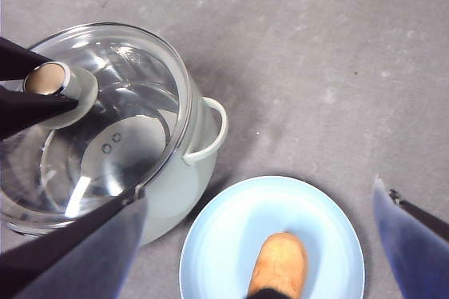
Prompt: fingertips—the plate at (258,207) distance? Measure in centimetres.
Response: 31.0

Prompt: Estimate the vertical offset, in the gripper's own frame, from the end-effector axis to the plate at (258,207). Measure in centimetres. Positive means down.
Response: 17.7

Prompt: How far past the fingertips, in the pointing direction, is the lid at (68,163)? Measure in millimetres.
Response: 296

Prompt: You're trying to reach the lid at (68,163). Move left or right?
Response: left

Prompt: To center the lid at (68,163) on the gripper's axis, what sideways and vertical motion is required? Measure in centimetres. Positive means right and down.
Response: -24.5, 13.8

